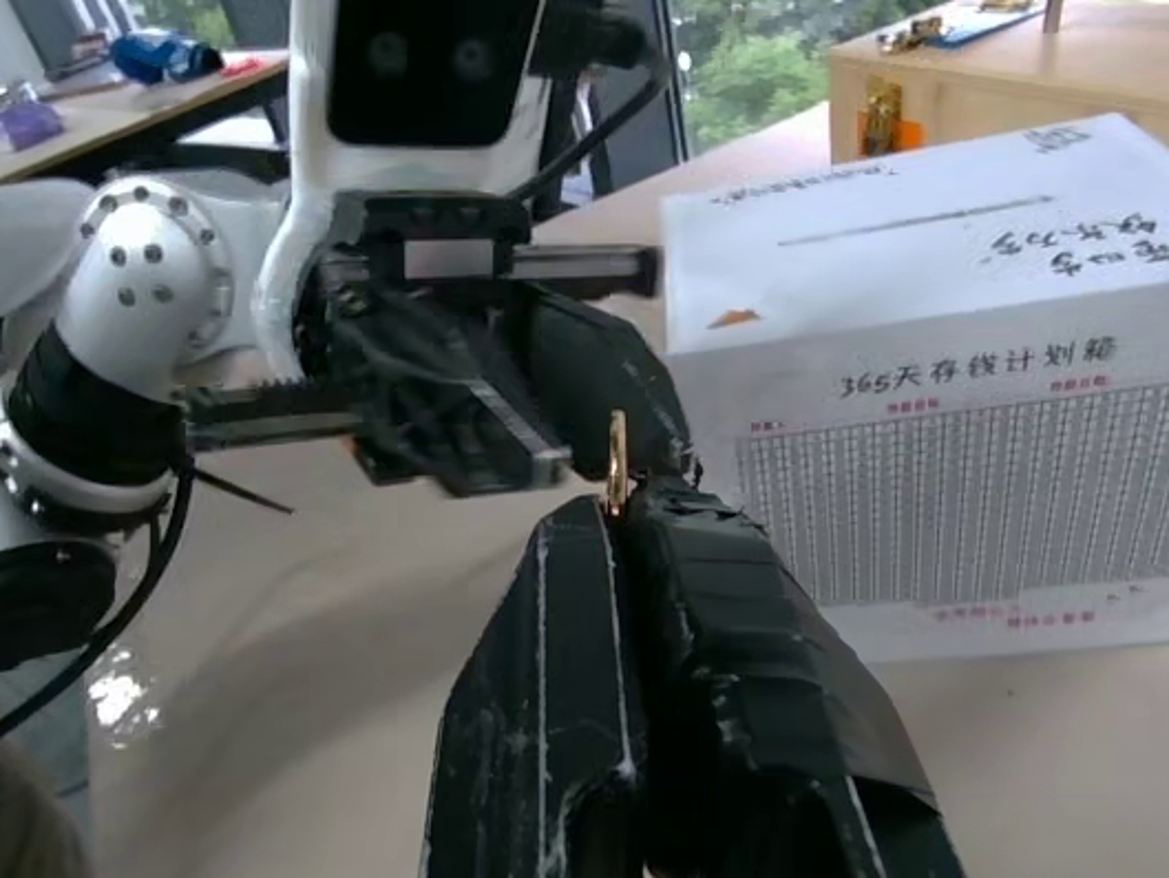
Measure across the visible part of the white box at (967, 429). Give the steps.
Real span ≈ 16.9 cm
Opposite edges: (947, 147), (984, 653)
Apparent span = √((984 − 947)² + (653 − 147)²) = 507 px
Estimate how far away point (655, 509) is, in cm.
8.2
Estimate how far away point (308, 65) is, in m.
0.167
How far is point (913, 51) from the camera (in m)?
0.449
